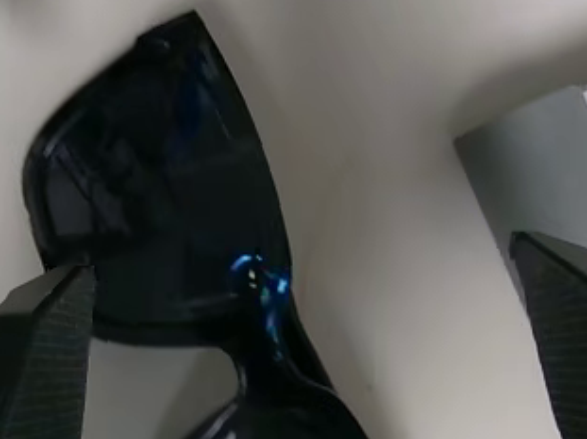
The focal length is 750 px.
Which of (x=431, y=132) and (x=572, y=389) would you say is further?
(x=431, y=132)

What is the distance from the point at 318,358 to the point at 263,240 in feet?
0.097

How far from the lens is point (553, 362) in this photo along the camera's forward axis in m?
0.115

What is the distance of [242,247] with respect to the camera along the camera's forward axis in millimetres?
162

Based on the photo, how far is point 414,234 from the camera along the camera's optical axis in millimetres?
177

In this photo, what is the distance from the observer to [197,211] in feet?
0.526

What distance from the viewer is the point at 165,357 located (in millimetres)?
158

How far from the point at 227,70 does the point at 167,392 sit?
2.84 inches

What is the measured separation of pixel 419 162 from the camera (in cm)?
17.9

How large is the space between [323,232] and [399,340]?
3.0 cm

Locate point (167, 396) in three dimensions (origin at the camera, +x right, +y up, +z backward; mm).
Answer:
(-27, -38, -158)

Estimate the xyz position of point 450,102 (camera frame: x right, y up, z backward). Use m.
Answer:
(0.038, 0.028, -0.183)

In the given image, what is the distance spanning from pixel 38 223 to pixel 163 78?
41mm

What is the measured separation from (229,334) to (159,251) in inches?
0.92

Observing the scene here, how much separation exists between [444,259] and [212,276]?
5.6 cm

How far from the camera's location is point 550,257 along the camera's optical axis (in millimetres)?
116

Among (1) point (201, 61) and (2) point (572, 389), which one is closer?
(2) point (572, 389)

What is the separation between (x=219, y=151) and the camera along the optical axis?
16.2cm

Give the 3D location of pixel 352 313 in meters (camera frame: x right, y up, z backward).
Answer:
(0.013, -0.022, -0.170)

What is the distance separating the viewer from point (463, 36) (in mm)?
186

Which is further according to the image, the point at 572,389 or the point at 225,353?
the point at 225,353
